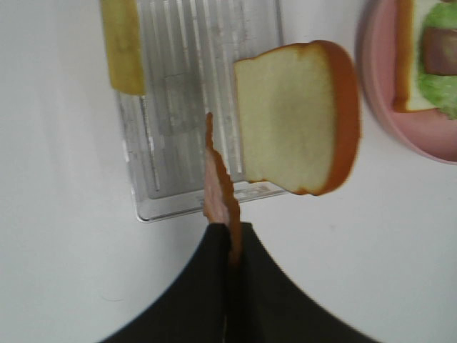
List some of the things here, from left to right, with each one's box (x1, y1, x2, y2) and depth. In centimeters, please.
- yellow block: [100, 0, 145, 95]; 28.0 cm
- clear plastic tray: [119, 0, 283, 222]; 31.3 cm
- bread slice: [235, 41, 360, 195]; 22.5 cm
- pink plate: [362, 0, 457, 164]; 35.3 cm
- bread slice: [393, 0, 440, 112]; 32.3 cm
- green lettuce: [418, 2, 457, 119]; 33.1 cm

